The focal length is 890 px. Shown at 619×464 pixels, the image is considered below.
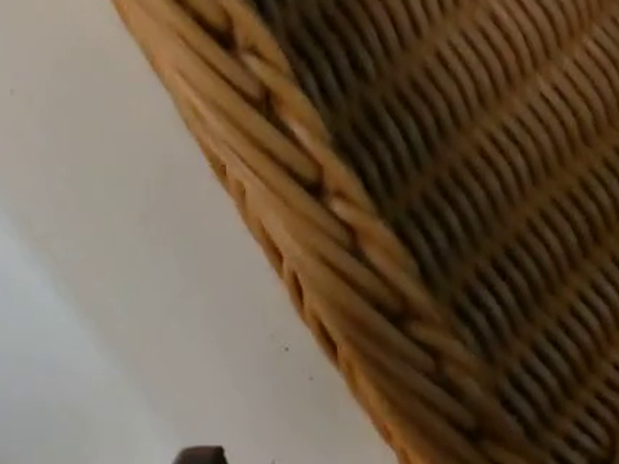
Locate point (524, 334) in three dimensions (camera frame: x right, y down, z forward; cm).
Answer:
(5.4, 2.6, 22.7)

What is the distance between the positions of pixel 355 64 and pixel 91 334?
8.7 centimetres

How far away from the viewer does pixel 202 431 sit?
18.4 centimetres

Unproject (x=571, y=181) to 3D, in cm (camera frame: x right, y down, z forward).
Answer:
(6.9, -1.3, 24.1)

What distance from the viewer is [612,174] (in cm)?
25.0

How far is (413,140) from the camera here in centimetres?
21.4

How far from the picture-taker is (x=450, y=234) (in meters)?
0.22

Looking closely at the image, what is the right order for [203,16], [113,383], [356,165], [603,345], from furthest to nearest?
[603,345] > [356,165] > [113,383] > [203,16]

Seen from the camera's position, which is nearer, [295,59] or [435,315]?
[435,315]

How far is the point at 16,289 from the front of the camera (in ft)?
0.55

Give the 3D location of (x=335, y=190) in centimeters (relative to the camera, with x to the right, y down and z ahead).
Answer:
(0.4, -0.6, 13.1)

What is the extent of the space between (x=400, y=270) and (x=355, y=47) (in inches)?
3.45

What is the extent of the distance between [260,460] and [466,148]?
0.09 m

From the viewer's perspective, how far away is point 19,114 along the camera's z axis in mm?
171

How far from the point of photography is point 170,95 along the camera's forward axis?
0.19 meters

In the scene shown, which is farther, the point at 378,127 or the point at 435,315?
the point at 378,127

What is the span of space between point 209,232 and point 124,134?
27mm

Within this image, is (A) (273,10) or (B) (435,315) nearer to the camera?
(B) (435,315)

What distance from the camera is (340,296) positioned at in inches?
5.25

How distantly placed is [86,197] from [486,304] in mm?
101

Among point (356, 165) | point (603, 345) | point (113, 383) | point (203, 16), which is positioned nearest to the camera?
point (203, 16)

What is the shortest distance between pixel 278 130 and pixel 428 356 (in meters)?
0.04

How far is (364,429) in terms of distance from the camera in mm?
206
